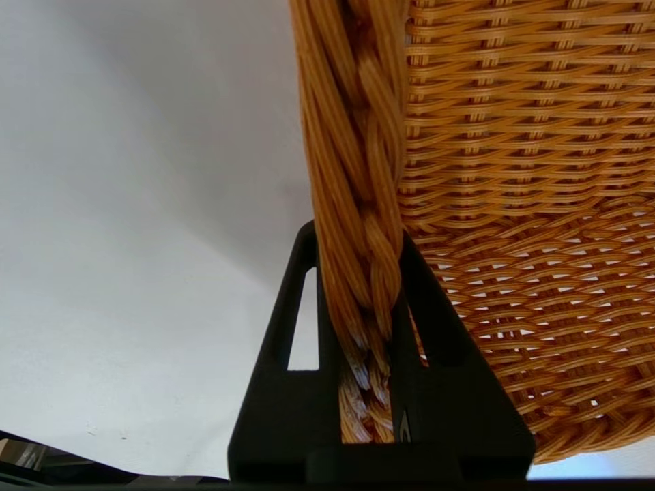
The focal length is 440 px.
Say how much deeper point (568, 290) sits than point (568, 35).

Point (568, 290) sits 0.030 metres further back.

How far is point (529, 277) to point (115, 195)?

The distance is about 0.148 metres.

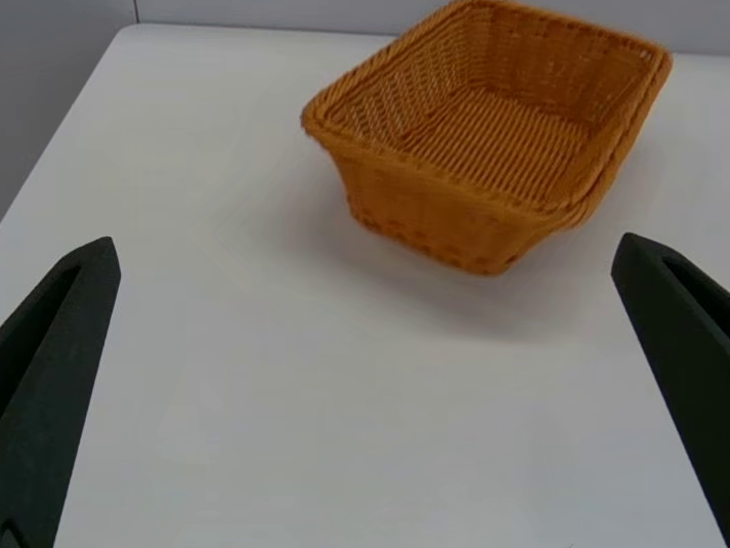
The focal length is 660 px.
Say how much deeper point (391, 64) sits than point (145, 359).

Point (391, 64) sits 0.126 metres further back.

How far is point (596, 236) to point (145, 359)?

The distance is about 0.343 metres.

